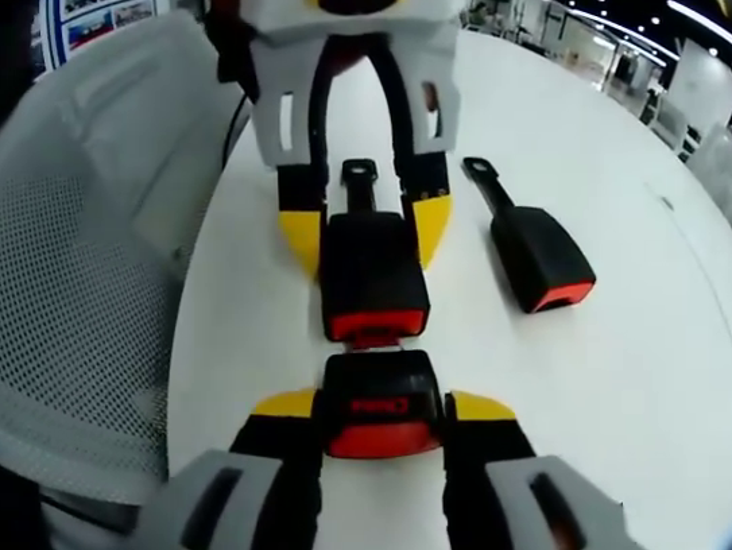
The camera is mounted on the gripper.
<question>Who's farther from the camera here, point (239, 256) or point (390, 59)?</question>
<answer>point (239, 256)</answer>
<question>So how far away from us is point (302, 419) in this picture in centimetres?</question>
<answer>8.4 cm</answer>
<question>How far apart, point to point, are point (538, 213) and point (390, 59) in centimetres?</question>
<answer>13.7 cm</answer>
<question>Estimate the camera's range to point (379, 345). Give it in centimetres.</question>
<answer>13.5 cm</answer>
<question>what depth is point (538, 213) at
Give it in centimetres.</question>
<answer>16.6 cm</answer>
<question>Depth to point (383, 301), please. Give it in centimetres.</question>
<answer>12.8 cm</answer>
<question>depth of point (578, 464)
Give it in centimetres.</question>
<answer>9.8 cm</answer>
<question>Judging from the image, how far is point (239, 256) from point (383, 301) in centimetres?</question>
<answer>10.4 cm</answer>
